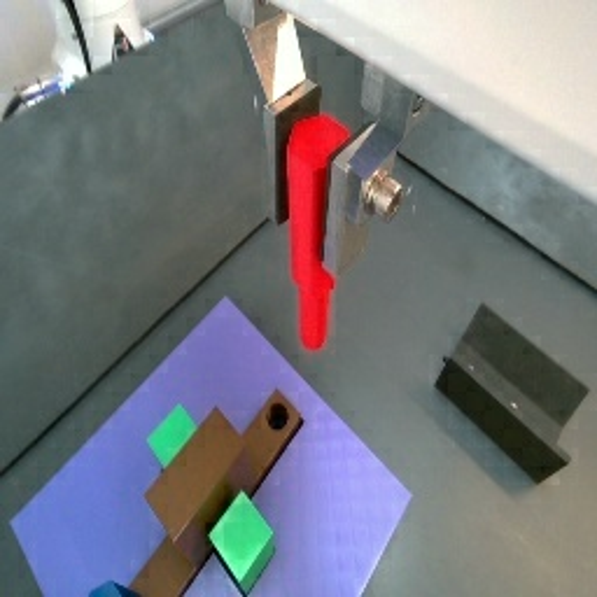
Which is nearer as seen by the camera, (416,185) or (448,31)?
(448,31)

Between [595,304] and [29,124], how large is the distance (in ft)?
2.184

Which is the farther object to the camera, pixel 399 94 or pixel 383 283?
pixel 383 283

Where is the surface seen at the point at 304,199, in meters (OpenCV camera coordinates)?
(0.005, -0.027, 0.129)

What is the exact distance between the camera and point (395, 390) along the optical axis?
1.321 ft

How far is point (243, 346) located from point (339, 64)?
388 mm

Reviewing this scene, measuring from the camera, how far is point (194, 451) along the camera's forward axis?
0.769 ft

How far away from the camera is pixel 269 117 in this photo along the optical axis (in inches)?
4.85

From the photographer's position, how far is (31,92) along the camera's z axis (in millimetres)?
543

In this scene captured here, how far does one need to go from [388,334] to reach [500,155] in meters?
0.272

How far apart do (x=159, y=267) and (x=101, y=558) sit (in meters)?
0.236

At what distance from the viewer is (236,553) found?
0.231 m

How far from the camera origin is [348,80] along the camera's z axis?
22.79 inches

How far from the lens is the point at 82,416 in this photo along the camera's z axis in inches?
15.05

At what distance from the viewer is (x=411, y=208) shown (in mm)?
534

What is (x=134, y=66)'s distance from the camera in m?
0.403

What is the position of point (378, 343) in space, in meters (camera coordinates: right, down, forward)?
(0.103, 0.038, 0.429)

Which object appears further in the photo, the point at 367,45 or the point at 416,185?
the point at 416,185

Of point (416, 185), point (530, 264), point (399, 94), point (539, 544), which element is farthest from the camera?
point (416, 185)

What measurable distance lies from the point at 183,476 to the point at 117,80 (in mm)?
335

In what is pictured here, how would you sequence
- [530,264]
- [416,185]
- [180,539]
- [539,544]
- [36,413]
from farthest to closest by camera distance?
1. [416,185]
2. [530,264]
3. [36,413]
4. [539,544]
5. [180,539]

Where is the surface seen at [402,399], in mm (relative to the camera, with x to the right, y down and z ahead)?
(121, 81, 398)

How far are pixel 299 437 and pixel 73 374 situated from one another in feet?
0.814
